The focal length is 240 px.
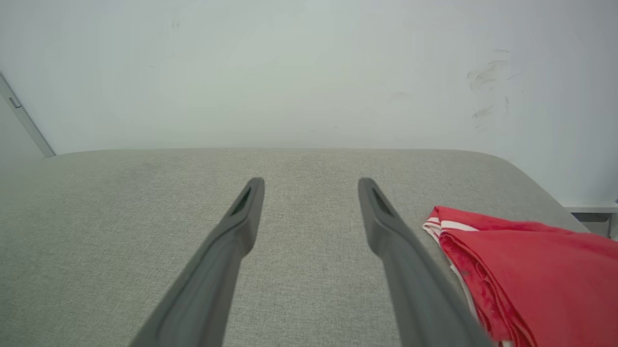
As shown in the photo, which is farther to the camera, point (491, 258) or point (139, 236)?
point (139, 236)

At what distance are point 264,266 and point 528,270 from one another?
242 mm

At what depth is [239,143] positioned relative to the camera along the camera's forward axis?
704 mm

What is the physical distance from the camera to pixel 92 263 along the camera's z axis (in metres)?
0.262

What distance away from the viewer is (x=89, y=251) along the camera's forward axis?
0.277m

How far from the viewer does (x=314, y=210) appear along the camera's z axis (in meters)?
0.318

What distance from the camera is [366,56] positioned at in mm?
548

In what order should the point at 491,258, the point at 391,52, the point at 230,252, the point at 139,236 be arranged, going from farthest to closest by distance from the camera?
1. the point at 391,52
2. the point at 139,236
3. the point at 491,258
4. the point at 230,252

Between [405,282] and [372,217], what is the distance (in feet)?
0.083

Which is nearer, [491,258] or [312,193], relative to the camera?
[491,258]

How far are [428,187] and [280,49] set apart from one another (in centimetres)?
45.1

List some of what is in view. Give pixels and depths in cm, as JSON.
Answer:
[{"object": "garment", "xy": [531, 270], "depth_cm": 19.1}]

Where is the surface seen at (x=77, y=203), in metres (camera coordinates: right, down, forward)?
(-0.367, 0.052, 0.361)

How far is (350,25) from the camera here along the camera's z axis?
1.705 feet

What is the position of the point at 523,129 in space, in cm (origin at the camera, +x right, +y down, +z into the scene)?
(55.7, -10.7, 58.8)

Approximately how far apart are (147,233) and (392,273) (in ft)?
1.075

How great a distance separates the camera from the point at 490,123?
59.2 centimetres

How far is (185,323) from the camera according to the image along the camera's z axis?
0.178ft
